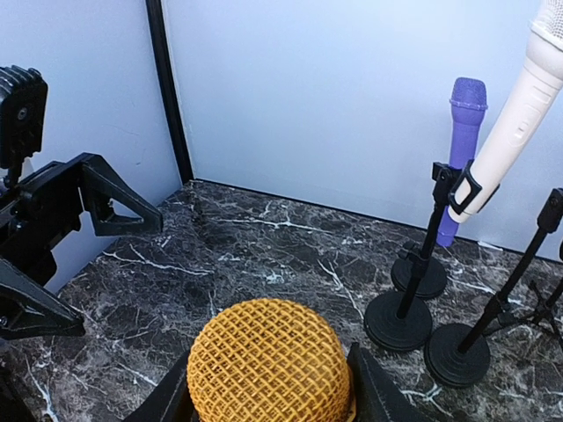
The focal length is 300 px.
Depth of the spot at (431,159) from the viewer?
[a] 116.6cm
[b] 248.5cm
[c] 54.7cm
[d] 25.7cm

[c] 54.7cm

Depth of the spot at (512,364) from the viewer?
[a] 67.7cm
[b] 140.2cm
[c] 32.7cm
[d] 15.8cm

[c] 32.7cm

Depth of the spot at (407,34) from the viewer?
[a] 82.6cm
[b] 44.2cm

[b] 44.2cm

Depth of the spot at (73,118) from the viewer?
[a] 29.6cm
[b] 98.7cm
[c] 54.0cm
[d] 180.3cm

[c] 54.0cm

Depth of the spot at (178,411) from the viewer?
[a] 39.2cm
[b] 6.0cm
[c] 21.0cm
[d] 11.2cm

[b] 6.0cm

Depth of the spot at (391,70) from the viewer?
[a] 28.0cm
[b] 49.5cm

[b] 49.5cm

